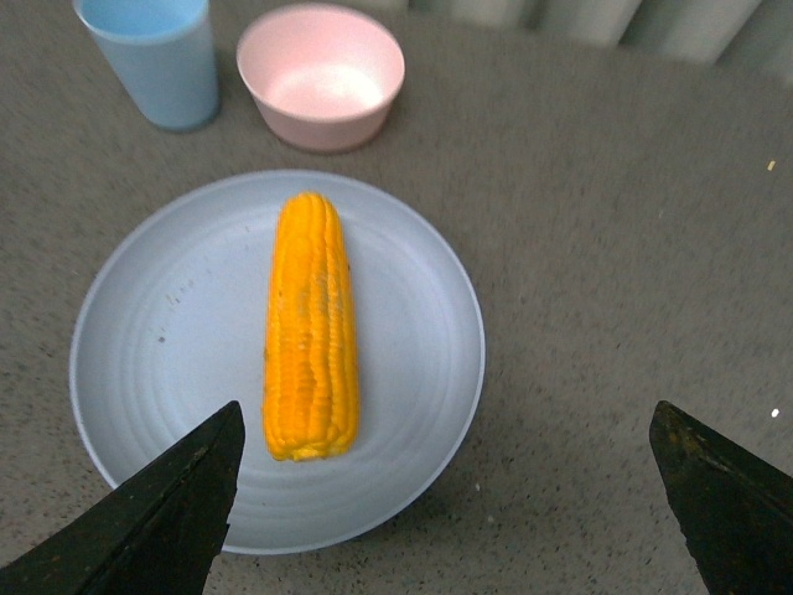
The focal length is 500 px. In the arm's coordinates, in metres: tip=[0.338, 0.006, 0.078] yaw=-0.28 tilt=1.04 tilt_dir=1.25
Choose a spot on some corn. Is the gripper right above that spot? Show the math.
Corn: at (310, 408)
Spot straight below the gripper: (385, 510)
Gap right in the image ≈ -0.038 m
Gap up in the image ≈ 0.042 m
Image right, in the arm's axes = (cos(yaw), sin(yaw)) = (cos(-0.28), sin(-0.28)) = (0.961, -0.276)
Image up, in the arm's axes = (-sin(yaw), cos(yaw)) = (0.276, 0.961)
Move = gap right × image right + gap up × image up = -0.038 × (0.961, -0.276) + 0.042 × (0.276, 0.961) = (-0.025, 0.051) m
Goal = tip + move = (0.338, 0.006) + (-0.025, 0.051) = (0.313, 0.057) m
Distance to move = √((-0.025)² + 0.051²) = 0.057 m
Lined up (within 0.02 m)? 0.057 ≥ 0.02, so no
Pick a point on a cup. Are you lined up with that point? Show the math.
Cup: at (155, 42)
Spot straight below the gripper: (385, 510)
Gap right in the image ≈ -0.152 m
Gap up in the image ≈ 0.253 m
Image right, in the arm's axes = (cos(yaw), sin(yaw)) = (cos(-0.28), sin(-0.28)) = (0.961, -0.276)
Image up, in the arm's axes = (-sin(yaw), cos(yaw)) = (0.276, 0.961)
Move = gap right × image right + gap up × image up = -0.152 × (0.961, -0.276) + 0.253 × (0.276, 0.961) = (-0.076, 0.285) m
Goal = tip + move = (0.338, 0.006) + (-0.076, 0.285) = (0.262, 0.291) m
Distance to move = √((-0.076)² + 0.285²) = 0.295 m
Lined up (within 0.02 m)? 0.295 ≥ 0.02, so no
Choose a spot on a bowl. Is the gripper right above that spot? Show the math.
Bowl: at (320, 67)
Spot straight below the gripper: (385, 510)
Gap right in the image ≈ -0.063 m
Gap up in the image ≈ 0.343 m
Image right, in the arm's axes = (cos(yaw), sin(yaw)) = (cos(-0.28), sin(-0.28)) = (0.961, -0.276)
Image up, in the arm's axes = (-sin(yaw), cos(yaw)) = (0.276, 0.961)
Move = gap right × image right + gap up × image up = -0.063 × (0.961, -0.276) + 0.343 × (0.276, 0.961) = (0.034, 0.347) m
Goal = tip + move = (0.338, 0.006) + (0.034, 0.347) = (0.372, 0.353) m
Distance to move = √(0.034² + 0.347²) = 0.349 m
Lined up (within 0.02 m)? 0.349 ≥ 0.02, so no
